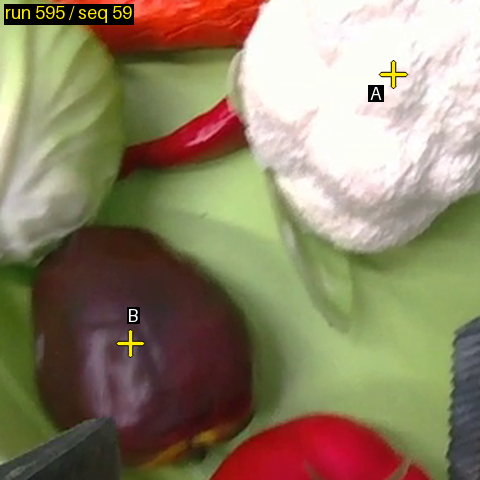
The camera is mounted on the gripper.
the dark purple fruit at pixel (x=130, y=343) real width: 69 millimetres
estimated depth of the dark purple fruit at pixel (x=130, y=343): 220 millimetres
